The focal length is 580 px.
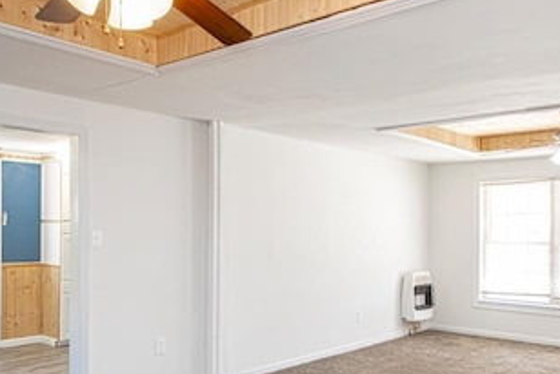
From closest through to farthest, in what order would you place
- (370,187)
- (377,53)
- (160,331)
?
1. (377,53)
2. (160,331)
3. (370,187)

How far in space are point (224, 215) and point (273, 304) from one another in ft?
3.58

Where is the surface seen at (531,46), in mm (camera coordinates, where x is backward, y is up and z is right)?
(-2796, 688, 1242)

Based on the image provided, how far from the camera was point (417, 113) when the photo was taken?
14.7 feet

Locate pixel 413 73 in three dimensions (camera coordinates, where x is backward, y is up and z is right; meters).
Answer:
(-3.34, 0.65, 0.78)

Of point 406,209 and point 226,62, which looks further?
point 406,209

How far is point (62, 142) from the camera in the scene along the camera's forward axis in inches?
262

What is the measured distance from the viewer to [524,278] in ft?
22.6

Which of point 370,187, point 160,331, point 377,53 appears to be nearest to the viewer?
point 377,53

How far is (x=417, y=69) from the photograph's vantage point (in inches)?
128

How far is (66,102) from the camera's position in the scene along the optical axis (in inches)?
168

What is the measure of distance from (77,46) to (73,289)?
1917 mm

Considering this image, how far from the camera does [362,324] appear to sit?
6564 mm

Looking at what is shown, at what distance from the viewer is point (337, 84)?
364cm

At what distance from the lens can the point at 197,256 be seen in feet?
16.3

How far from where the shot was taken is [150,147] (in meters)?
4.72

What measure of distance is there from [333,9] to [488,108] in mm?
2054

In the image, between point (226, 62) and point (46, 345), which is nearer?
point (226, 62)

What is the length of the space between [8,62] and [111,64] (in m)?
0.56

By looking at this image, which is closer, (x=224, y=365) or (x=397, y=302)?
(x=224, y=365)

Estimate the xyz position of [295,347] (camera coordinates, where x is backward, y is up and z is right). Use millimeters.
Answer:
(-5757, -1632, 169)

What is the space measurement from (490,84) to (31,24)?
2.56m

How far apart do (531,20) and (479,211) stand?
5111 millimetres
